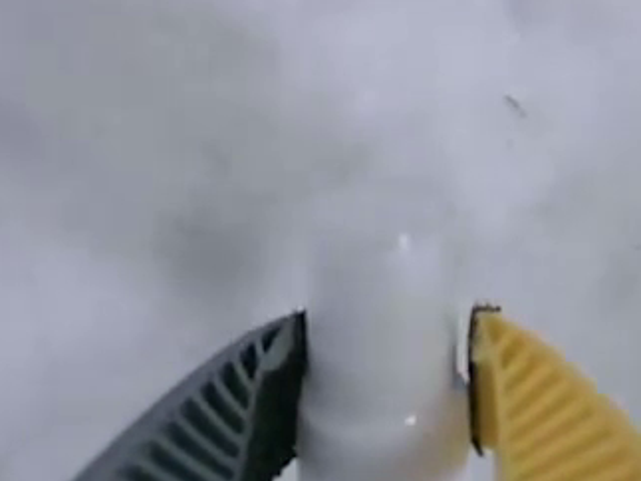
closest to cam between the surface at [314, 374] and the surface at [435, 177]?
the surface at [314, 374]
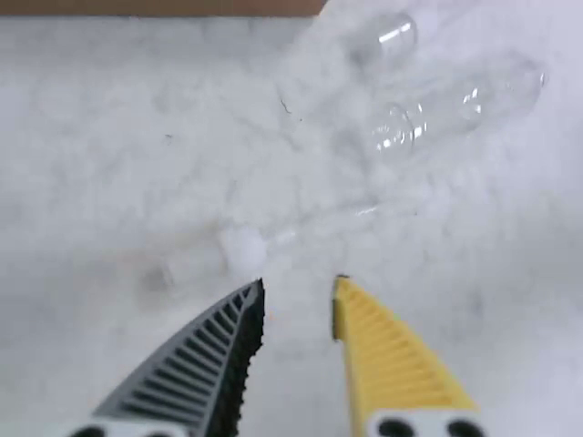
closest to cam between the surface at [101, 421] and the surface at [179, 248]?
the surface at [101, 421]
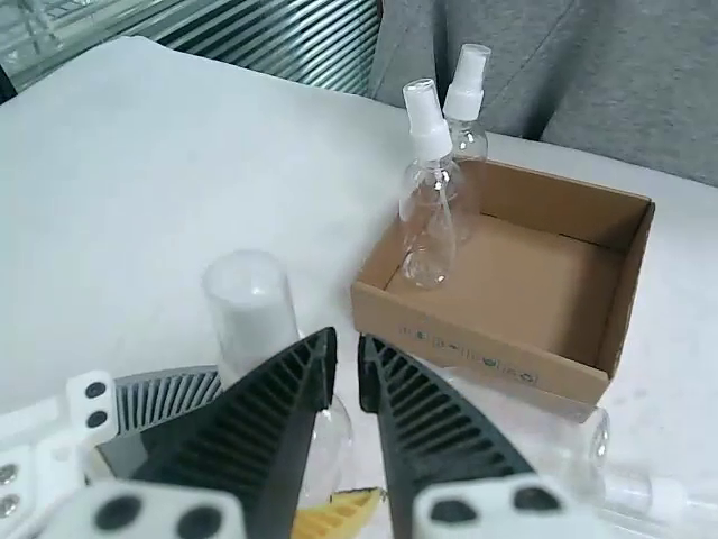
closest to cam between the surface at [141, 493] and the surface at [625, 69]?
the surface at [141, 493]
